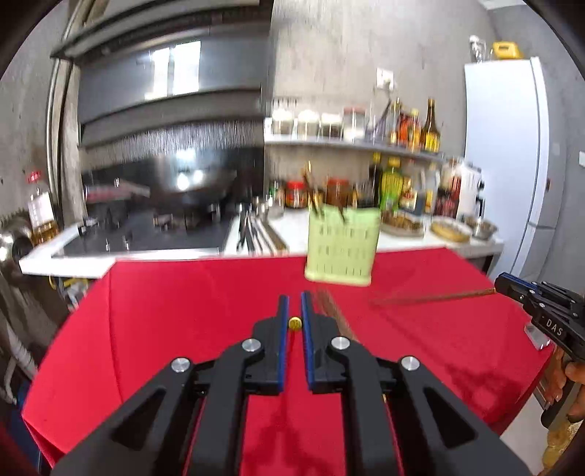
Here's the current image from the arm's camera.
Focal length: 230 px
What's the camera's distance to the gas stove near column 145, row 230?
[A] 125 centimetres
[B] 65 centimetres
[B]
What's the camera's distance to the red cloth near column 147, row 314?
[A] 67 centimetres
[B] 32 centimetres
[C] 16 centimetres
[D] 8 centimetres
[B]
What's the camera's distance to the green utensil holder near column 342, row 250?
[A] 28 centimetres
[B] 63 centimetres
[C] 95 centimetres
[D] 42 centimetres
[D]
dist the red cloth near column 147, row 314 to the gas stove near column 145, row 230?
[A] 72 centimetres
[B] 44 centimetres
[B]
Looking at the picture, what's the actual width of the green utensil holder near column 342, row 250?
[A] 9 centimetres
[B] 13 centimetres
[B]
